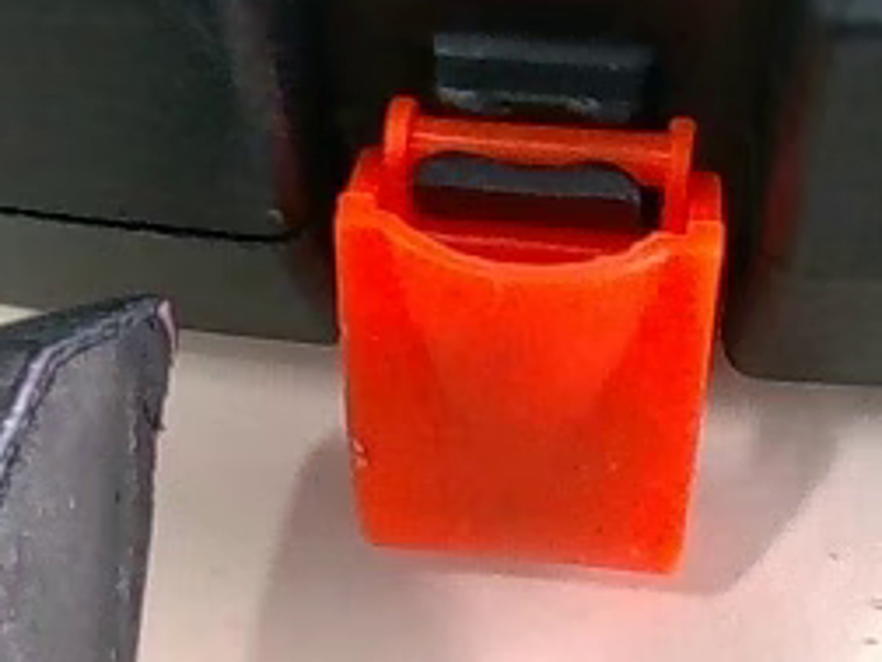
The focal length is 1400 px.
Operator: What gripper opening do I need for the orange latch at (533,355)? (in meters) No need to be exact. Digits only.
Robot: 0.03
